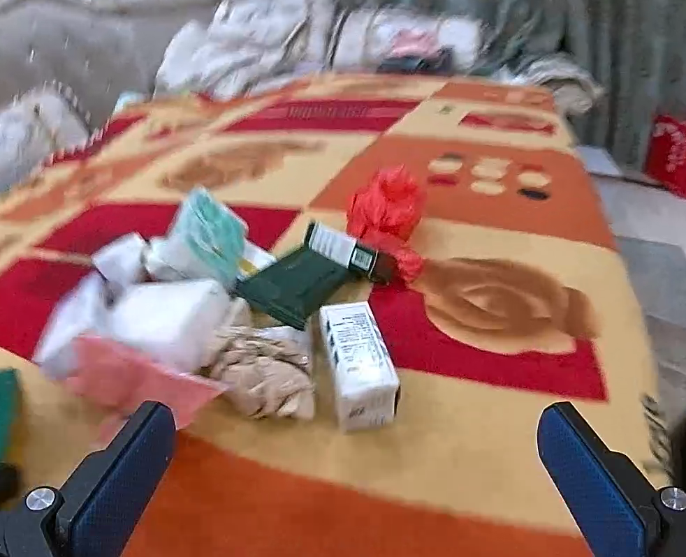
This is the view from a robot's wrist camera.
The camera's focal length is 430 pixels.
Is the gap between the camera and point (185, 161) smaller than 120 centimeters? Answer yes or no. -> yes
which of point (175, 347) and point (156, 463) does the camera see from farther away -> point (175, 347)
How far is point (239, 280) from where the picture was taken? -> 26.7 centimeters
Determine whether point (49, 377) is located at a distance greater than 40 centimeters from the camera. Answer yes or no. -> no
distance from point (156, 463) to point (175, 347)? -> 12.9 centimeters
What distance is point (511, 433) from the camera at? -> 20.3 centimeters
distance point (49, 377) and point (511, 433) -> 25.8 centimeters
